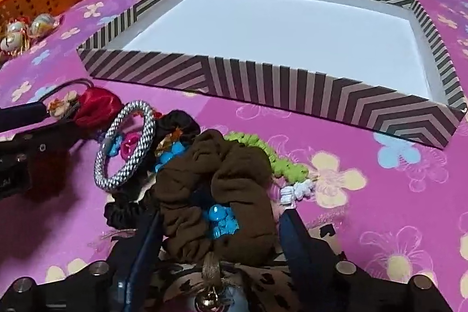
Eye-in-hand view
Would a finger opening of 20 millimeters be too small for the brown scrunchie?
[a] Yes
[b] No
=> a
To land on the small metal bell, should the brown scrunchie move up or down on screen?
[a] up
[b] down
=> b
